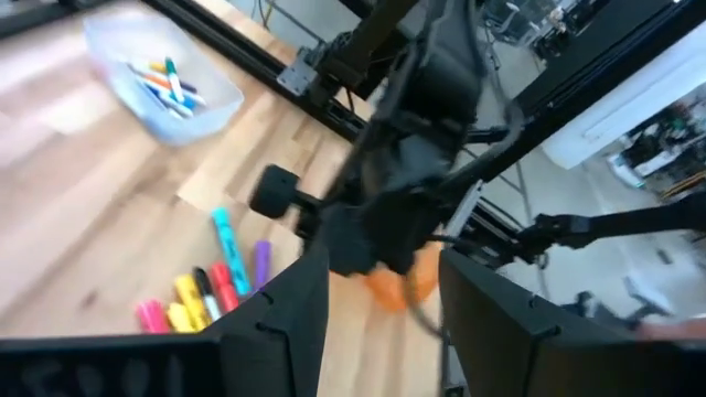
1. I'm trying to figure out how much farther back the point at column 618, row 171 is than the point at column 13, row 170. Any idea, in millimeters? Reply in plain English.
I'd say 4605 mm.
2. Figure out whether the point at column 215, row 256 or the point at column 659, row 172 is nearer the camera. Reply in plain English.
The point at column 215, row 256 sits closer.
3. Depth of the point at column 156, row 258 from the viewer, in millimeters? Reply in plain English.
That's 399 mm.
4. Compute the depth of the point at column 282, row 182 in camera coordinates. [millimeters] Reply in plain English.
362 mm, roughly.
5. Tell me the distance between the camera and the point at column 105, row 19. [millimeters] Reply in plain English.
Maybe 539 mm.
6. Roughly how far is the point at column 215, row 256 from the point at column 618, row 171 in the actual scene, in millimeters? Reply in plain English.
approx 5973 mm
